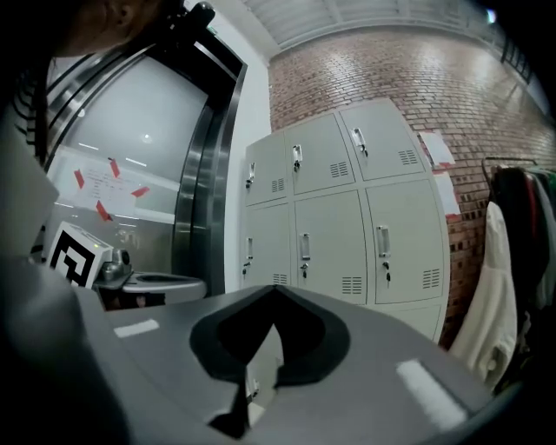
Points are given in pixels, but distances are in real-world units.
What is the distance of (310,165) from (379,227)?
0.380m

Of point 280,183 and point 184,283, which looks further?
point 280,183

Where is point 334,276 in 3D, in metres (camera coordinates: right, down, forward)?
(0.201, 0.204, 0.435)

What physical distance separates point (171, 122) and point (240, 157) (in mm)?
528

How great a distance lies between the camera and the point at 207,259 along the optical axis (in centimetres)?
53.8

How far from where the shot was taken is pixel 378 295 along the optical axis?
0.345 meters

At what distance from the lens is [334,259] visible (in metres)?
0.446

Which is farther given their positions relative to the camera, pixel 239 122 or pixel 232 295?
pixel 239 122

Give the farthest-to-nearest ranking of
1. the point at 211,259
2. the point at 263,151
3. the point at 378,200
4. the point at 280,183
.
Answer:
the point at 263,151 → the point at 280,183 → the point at 211,259 → the point at 378,200

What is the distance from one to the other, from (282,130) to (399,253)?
814mm

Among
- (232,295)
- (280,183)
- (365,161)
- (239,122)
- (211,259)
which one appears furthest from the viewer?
(239,122)

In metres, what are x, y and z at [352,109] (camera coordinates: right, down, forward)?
(0.369, -0.557, 0.490)

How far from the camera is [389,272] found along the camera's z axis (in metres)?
0.342

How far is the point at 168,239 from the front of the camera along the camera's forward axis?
0.547m

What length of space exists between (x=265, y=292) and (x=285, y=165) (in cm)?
62.7

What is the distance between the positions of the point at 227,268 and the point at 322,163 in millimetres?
673

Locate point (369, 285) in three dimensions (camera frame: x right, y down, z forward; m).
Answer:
(0.309, 0.220, 0.368)

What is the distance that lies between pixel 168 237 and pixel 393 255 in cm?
96.3

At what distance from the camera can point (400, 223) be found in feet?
1.147

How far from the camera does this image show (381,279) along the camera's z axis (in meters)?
0.352

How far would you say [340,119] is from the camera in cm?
51.7

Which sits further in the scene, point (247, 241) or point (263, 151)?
point (263, 151)

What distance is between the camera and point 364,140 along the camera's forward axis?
0.451 m
